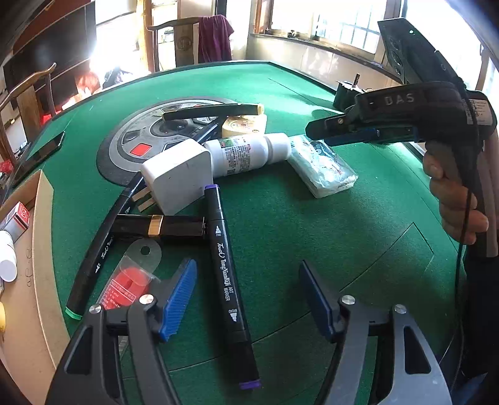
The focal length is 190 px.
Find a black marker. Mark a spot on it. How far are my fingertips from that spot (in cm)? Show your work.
Where the fingertips would meet: at (247, 260), depth ≈ 13.1 cm
Black marker: at (227, 270), depth ≈ 10.5 cm
Forward = object depth − fingertip depth = 10.5 − 13.1 = -2.6 cm
Right of the fingertips ≈ -1.1 cm
Down from the fingertips ≈ -0.1 cm
Distance = √(forward² + right² + down²) = √((-2.6)² + (-1.1)² + (-0.1)²) = 2.8 cm
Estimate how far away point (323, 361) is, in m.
0.086
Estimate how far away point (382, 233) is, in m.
0.145
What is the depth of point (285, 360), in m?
0.088
